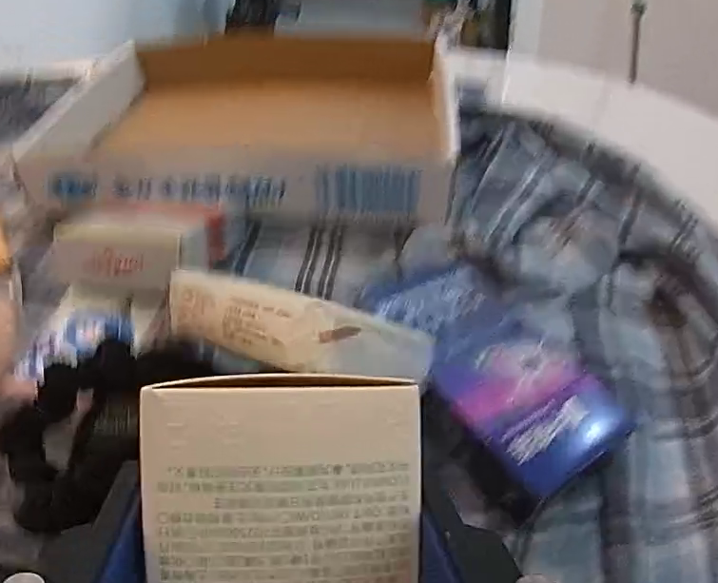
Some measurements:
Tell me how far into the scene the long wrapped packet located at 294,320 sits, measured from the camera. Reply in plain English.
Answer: The depth of the long wrapped packet located at 294,320 is 17.4 centimeters.
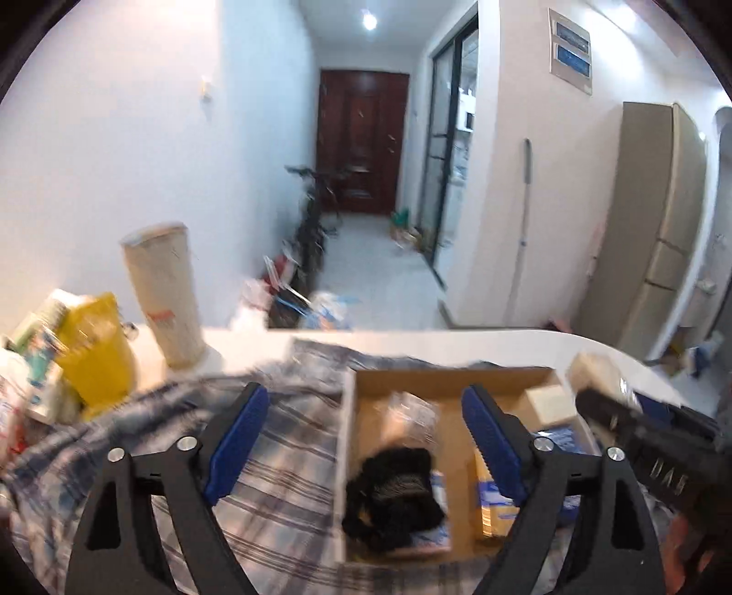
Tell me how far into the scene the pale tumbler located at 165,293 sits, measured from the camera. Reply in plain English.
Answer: The depth of the pale tumbler located at 165,293 is 24.4 centimeters.
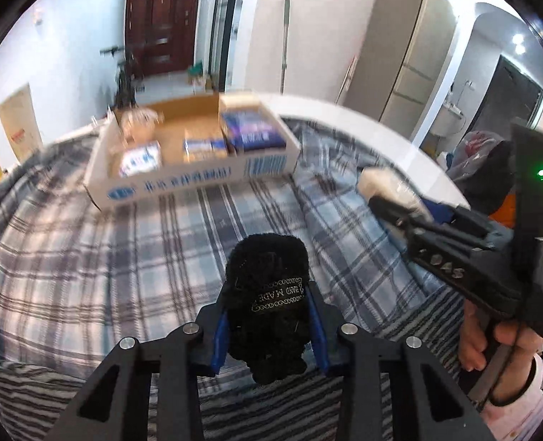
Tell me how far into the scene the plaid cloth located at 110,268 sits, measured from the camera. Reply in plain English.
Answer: The depth of the plaid cloth located at 110,268 is 15.2 centimeters.
